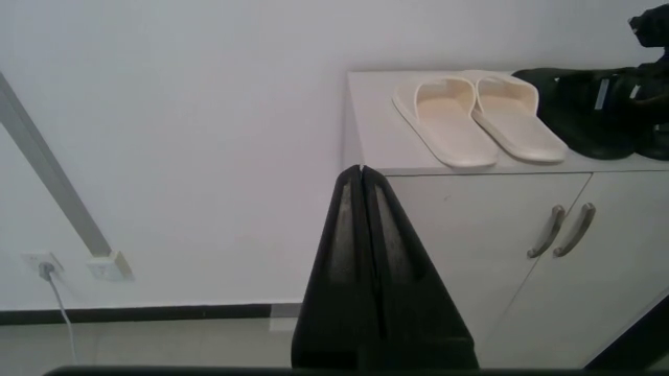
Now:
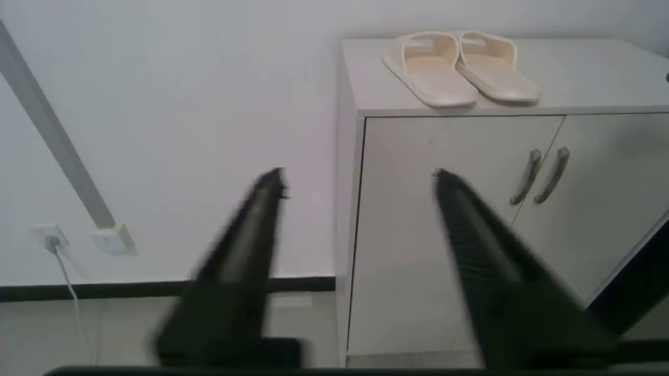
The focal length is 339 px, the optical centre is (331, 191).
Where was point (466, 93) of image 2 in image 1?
[486, 154]
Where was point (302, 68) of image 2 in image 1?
[306, 100]
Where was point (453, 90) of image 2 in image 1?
[471, 150]
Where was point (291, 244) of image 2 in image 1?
[292, 272]
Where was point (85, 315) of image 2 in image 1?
[80, 341]
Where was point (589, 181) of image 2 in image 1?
[614, 234]
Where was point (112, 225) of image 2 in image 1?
[108, 253]
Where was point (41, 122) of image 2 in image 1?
[32, 154]
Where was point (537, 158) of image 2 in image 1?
[560, 212]
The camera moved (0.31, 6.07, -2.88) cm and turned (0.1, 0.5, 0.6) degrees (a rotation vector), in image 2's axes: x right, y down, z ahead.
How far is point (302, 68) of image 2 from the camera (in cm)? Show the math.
Same point in image 1: (306, 100)
Lens distortion: small
Corrected for the turn = (306, 100) rotated by (-0.1, -0.5, -0.6) degrees = (302, 101)
Parallax in y = 101 - 68 = 33 px
Pixels from centre = 101 - 191 = -90 px
Depth = (focal length * move down - pixels from centre * move ahead) / parallax = (339 * 6.07 - (-90) * (-2.88)) / 33 = (2057.73 - 259.2) / 33 = 1798.53 / 33 = 54.5 cm
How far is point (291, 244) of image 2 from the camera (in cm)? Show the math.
Same point in image 1: (292, 272)
Lens distortion: small
Corrected for the turn = (292, 272) rotated by (-0.1, -0.5, -0.6) degrees = (290, 273)
Parallax in y = 273 - 244 = 29 px
Pixels from centre = 273 - 191 = 82 px
Depth = (focal length * move down - pixels from centre * move ahead) / parallax = (339 * 6.07 - 82 * (-2.88)) / 29 = (2057.73 - (-236.16)) / 29 = 2293.89 / 29 = 79.1 cm
